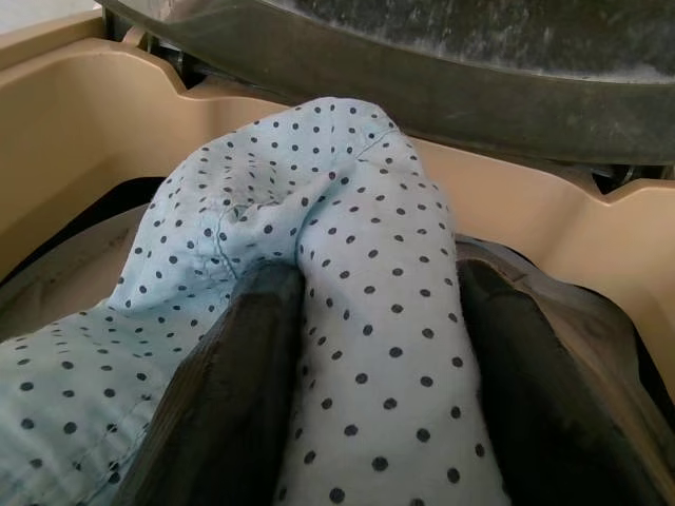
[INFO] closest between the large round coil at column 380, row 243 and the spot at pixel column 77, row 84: no large round coil in this image
[INFO] the spot at pixel column 493, row 253 to the spot at pixel column 648, row 67 straight line (cm): 15
[INFO] dotted shirt pixel: column 360, row 317
